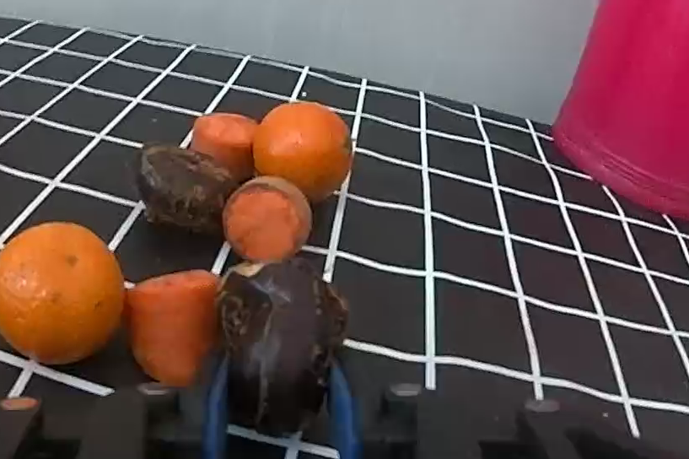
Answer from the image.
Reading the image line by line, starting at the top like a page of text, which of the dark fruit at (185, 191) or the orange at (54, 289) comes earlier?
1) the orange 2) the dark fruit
2
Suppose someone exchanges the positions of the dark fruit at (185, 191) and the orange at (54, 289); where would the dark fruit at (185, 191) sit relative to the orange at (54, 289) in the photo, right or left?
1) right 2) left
2
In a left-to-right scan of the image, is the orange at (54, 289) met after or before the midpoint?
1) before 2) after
1
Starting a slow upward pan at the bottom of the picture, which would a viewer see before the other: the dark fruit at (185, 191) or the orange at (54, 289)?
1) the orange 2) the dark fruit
1
